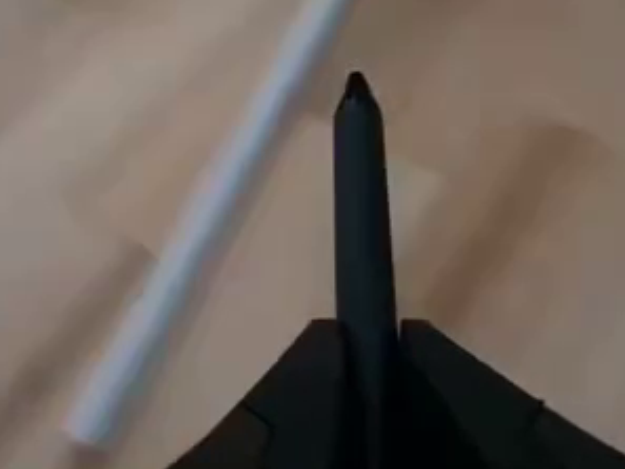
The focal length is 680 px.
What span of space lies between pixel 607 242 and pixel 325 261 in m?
0.060

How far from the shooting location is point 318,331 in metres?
0.100

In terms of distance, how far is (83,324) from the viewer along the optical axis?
0.155 m

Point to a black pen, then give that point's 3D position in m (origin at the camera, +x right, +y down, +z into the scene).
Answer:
(360, 257), at (0.008, 0.004, 0.106)

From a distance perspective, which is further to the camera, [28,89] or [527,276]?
[28,89]

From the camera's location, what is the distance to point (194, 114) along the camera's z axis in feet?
0.590

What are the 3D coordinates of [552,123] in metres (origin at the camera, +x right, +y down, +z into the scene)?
(0.056, -0.026, 0.159)

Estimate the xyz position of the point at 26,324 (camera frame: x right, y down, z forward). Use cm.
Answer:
(-6.6, 2.1, 15.7)

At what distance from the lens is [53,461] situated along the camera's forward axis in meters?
0.140

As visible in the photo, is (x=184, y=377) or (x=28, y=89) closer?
(x=184, y=377)

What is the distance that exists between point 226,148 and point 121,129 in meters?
0.031

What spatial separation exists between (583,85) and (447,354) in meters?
0.100

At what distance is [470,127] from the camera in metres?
0.162

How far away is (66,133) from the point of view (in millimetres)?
184

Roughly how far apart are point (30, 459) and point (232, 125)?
9.1 centimetres

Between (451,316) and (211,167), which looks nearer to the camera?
(451,316)

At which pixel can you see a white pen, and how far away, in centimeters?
(230, 192), 16.0 centimeters

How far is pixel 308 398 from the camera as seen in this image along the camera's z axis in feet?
0.252

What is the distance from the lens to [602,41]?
0.551 feet
